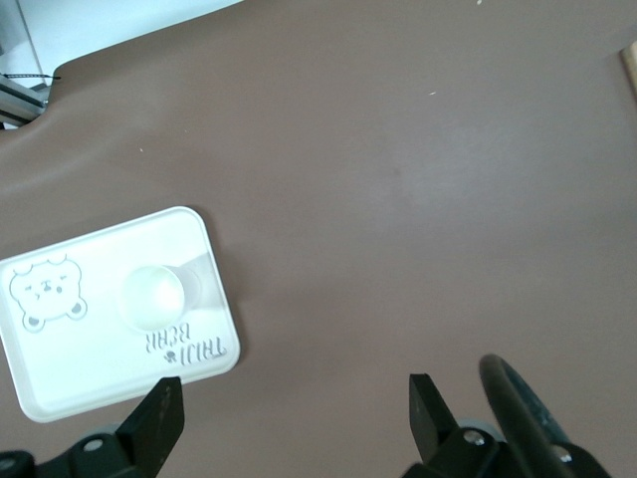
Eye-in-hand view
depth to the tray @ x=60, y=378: 20 inches
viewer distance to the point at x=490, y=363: 5 inches
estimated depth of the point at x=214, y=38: 20 inches
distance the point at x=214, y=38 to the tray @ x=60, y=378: 20 inches
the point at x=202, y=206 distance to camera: 20 inches
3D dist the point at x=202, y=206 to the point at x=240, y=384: 9 inches
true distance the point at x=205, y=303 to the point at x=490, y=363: 17 inches
